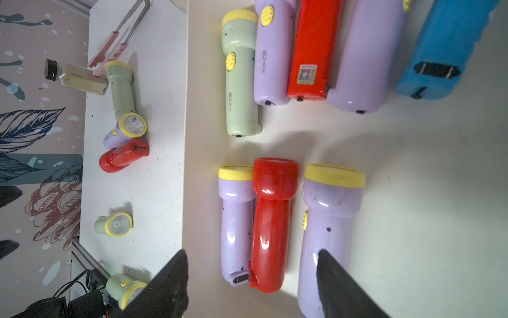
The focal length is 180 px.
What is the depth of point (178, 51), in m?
0.312
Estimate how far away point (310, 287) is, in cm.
14.8
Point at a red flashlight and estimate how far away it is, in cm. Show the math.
Location: (276, 172)
Edge pixels: (266, 292), (276, 158)
Size in pixels = √((276 - 266)² + (292 - 158)²) = 134 px
Real size ≈ 11.9 cm
Depth = focal length × real size / size in pixels = 180 × 11.9 / 134 = 16.0 cm
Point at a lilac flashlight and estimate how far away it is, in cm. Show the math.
Location: (276, 11)
Edge pixels: (255, 52), (291, 52)
Size in pixels = 291 - 255 = 36 px
Real size ≈ 3.5 cm
Depth = focal length × real size / size in pixels = 180 × 3.5 / 36 = 17.5 cm
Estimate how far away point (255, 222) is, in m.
0.179
